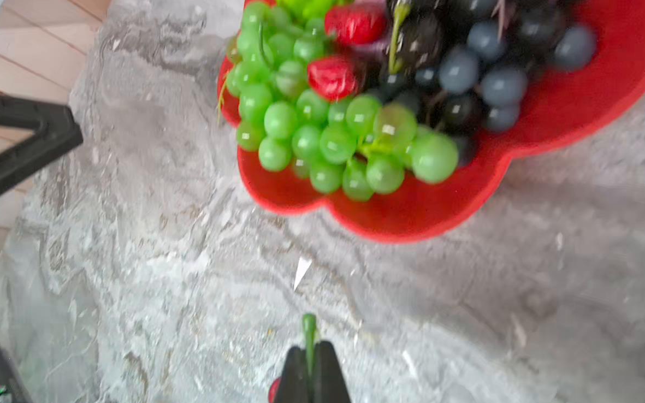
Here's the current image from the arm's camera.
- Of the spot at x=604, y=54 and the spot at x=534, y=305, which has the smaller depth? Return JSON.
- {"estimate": "spot at x=604, y=54"}
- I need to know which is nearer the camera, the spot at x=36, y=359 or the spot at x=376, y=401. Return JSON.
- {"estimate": "spot at x=376, y=401"}
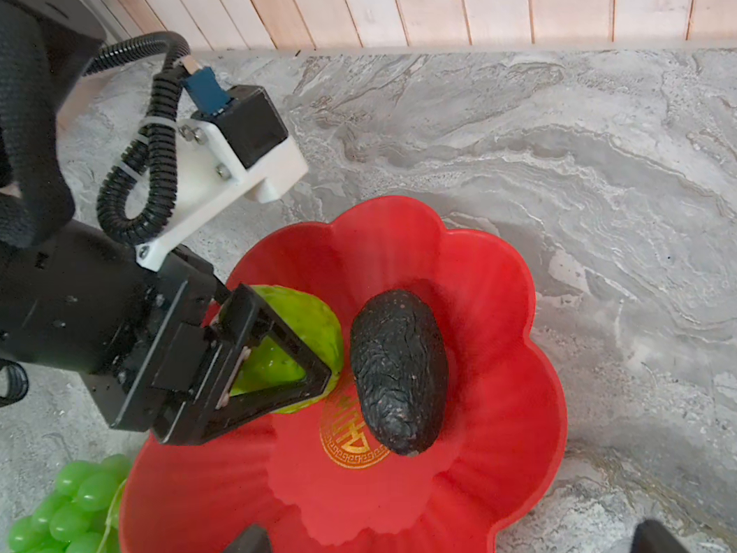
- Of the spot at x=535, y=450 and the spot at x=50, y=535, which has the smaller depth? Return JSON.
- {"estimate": "spot at x=535, y=450"}
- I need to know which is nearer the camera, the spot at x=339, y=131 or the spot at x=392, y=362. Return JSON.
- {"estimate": "spot at x=392, y=362"}
